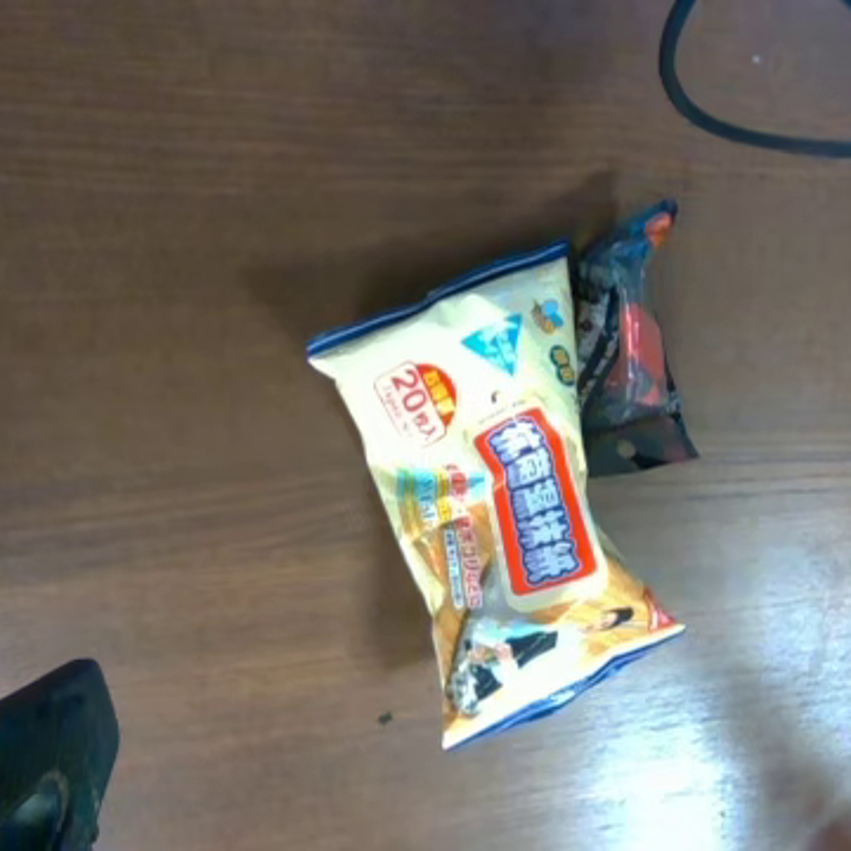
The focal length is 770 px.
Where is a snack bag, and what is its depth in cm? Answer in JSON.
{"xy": [455, 369], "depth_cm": 35.9}
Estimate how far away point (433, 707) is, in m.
0.410
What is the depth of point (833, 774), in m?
0.485
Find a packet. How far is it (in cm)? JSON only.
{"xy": [627, 393], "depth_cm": 37.8}
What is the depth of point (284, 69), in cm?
35.1
